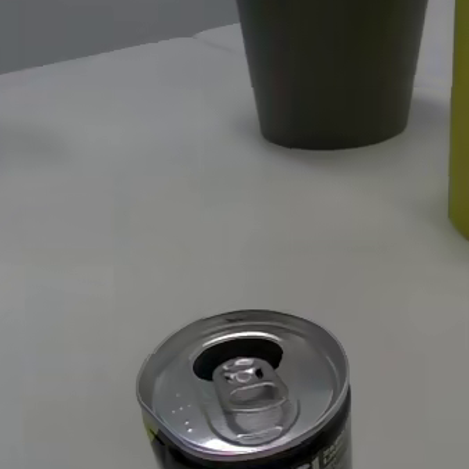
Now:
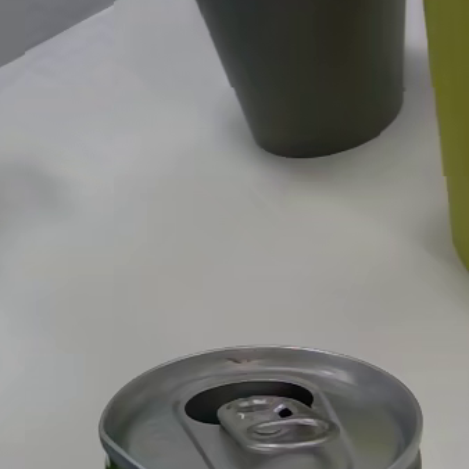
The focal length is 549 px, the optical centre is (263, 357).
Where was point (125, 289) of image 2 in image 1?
[110, 222]
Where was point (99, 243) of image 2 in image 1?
[92, 188]
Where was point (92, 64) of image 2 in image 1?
[120, 77]
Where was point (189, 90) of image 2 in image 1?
[209, 101]
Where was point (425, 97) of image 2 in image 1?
[432, 126]
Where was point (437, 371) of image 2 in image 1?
[429, 306]
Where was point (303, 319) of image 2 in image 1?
[292, 258]
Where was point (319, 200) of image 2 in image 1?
[322, 179]
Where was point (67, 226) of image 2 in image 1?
[63, 175]
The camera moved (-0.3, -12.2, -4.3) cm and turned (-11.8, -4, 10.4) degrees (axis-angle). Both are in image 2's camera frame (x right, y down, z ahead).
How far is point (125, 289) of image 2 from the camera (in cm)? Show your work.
Same point in image 1: (110, 222)
Lens distortion: small
Without the rotation = (110, 222) rotated by (11.8, 4, -10.4) degrees = (108, 127)
Disparity in y = 127 - 289 = -162 px
Pixels from centre = 127 - 357 = -230 px
Depth = (focal length * move down - pixels from centre * move ahead) / disparity = (549 * (-12.2) - (-230) * (-4.3)) / (-162) = (-6697.8 - 989) / (-162) = -7686.8 / (-162) = 47.4 cm
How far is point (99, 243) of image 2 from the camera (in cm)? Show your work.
Same point in image 1: (92, 188)
Lens distortion: small
Without the rotation = (92, 188) rotated by (11.8, 4, -10.4) degrees = (81, 94)
Disparity in y = 94 - 243 = -149 px
Pixels from centre = 94 - 357 = -263 px
Depth = (focal length * move down - pixels from centre * move ahead) / disparity = (549 * (-12.2) - (-263) * (-4.3)) / (-149) = (-6697.8 - 1130.9) / (-149) = -7828.7 / (-149) = 52.5 cm
